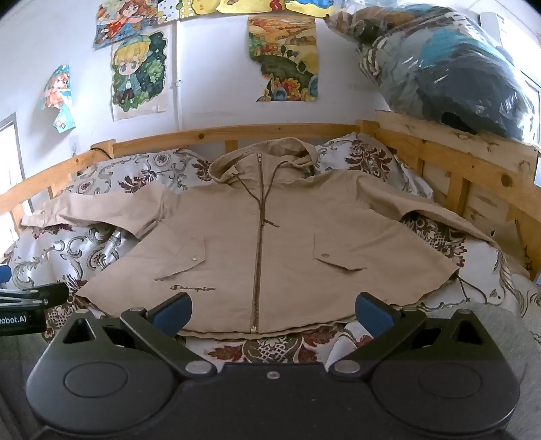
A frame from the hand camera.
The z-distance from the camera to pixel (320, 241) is 19.8in.
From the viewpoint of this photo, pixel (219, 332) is 12.4in away.
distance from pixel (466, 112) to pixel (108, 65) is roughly 48.8in
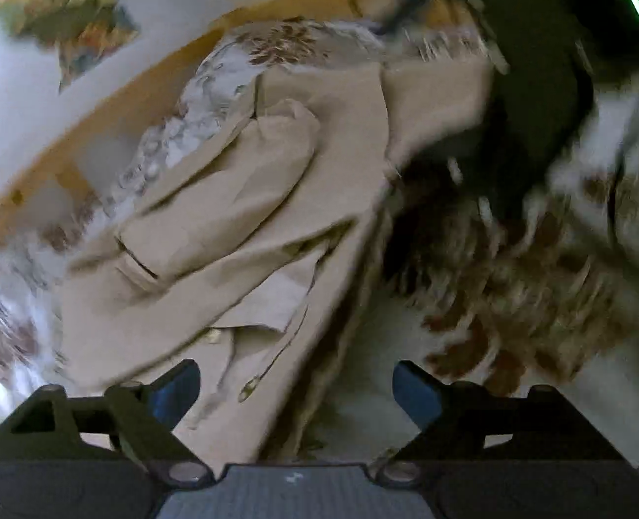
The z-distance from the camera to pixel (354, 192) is 14.2in.
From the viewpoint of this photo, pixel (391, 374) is 8.3in away.
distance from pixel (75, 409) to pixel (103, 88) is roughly 32.0in
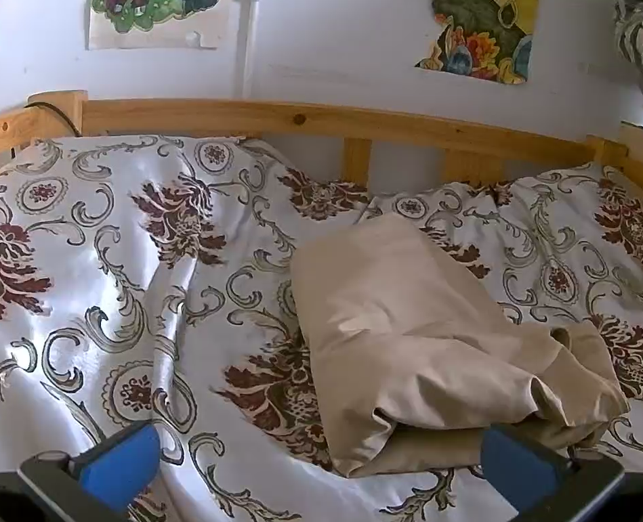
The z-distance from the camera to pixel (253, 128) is 33.0in.
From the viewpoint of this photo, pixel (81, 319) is 16.7in away.
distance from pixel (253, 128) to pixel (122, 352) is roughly 20.3in
